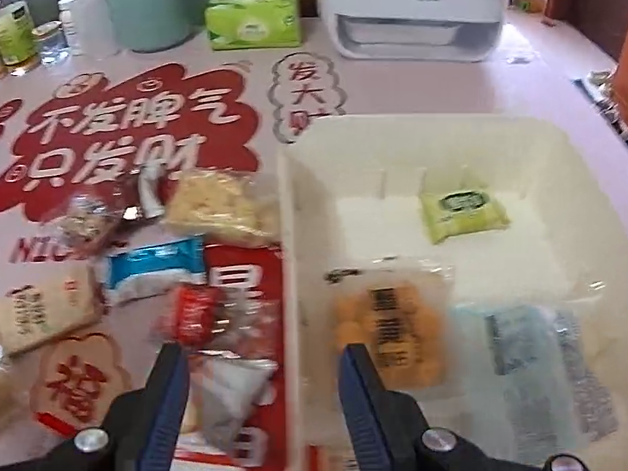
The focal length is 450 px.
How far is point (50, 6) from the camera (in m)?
0.64
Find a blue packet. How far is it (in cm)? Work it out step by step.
Pixel: (145, 271)
Opposite edges: (107, 280), (203, 259)
Size in the image = sqrt((203 - 107)^2 + (280 - 259)^2) = 98 px
True size ≈ 8.0 cm
Distance = focal length * true size / size in the image = 450 * 8.0 / 98 = 36.7 cm
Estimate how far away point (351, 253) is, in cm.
35.2
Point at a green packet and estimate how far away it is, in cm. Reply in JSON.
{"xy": [262, 21], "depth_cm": 56.7}
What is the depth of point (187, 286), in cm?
31.0
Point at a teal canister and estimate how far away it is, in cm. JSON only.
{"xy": [149, 11], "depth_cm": 58.0}
